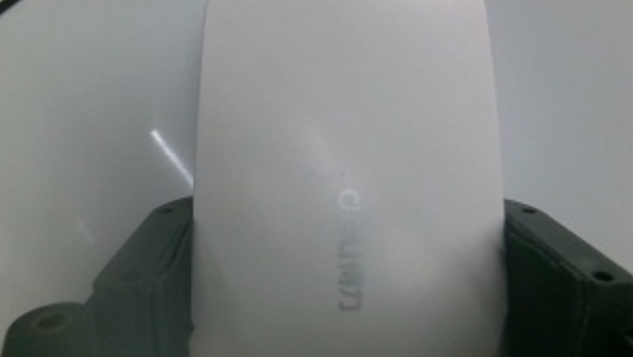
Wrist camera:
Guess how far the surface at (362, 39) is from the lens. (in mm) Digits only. 96
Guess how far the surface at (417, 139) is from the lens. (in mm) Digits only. 90
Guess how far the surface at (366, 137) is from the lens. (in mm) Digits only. 90
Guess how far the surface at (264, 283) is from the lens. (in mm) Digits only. 83
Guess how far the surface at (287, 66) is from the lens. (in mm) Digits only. 93
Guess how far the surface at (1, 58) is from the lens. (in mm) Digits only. 128
